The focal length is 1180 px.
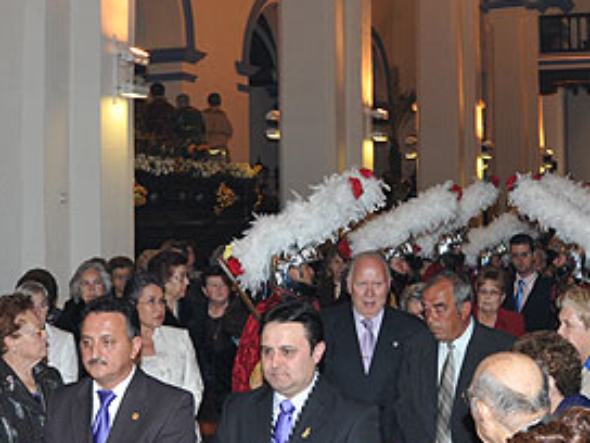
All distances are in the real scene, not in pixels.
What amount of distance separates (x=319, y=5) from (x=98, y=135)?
4.86m

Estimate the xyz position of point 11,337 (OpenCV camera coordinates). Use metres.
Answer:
(-1.12, 0.46, 4.78)

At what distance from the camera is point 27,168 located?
8.12m

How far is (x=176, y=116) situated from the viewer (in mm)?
16419

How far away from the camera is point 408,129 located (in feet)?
94.6

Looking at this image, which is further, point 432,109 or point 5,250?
point 432,109

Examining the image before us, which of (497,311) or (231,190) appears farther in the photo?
(231,190)

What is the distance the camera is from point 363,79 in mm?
13566

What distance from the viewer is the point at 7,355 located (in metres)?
4.81

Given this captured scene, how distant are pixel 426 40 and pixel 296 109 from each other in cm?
561

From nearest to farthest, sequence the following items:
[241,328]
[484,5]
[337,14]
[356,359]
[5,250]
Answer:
[356,359]
[241,328]
[5,250]
[337,14]
[484,5]

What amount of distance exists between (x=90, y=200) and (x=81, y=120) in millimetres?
585

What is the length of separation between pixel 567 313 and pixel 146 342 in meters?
2.04

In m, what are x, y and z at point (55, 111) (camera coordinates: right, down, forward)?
(-1.67, -0.77, 8.27)

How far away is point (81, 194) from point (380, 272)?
3.49 metres

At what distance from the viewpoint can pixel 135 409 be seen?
4.12 meters

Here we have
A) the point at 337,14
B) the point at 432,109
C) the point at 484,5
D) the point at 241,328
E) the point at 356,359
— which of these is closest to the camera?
the point at 356,359

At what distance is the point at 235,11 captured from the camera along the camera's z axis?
73.9ft

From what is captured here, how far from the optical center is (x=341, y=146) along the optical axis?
13.0 m

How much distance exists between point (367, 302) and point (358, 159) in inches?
312

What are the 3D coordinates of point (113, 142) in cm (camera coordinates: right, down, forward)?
(-134, -59, 876)

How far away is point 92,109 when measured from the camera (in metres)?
8.54

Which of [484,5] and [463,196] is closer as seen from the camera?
[463,196]
